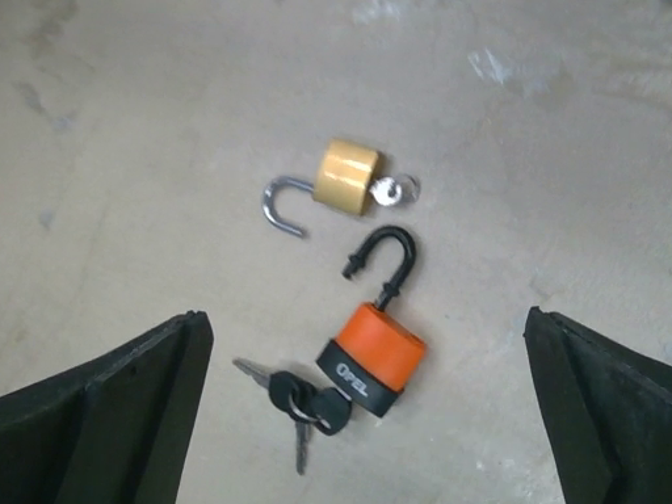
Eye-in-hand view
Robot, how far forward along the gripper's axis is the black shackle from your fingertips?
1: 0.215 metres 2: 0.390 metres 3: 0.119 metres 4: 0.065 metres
3
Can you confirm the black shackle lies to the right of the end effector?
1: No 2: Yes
2
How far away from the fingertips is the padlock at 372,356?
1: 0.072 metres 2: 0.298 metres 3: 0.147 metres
3
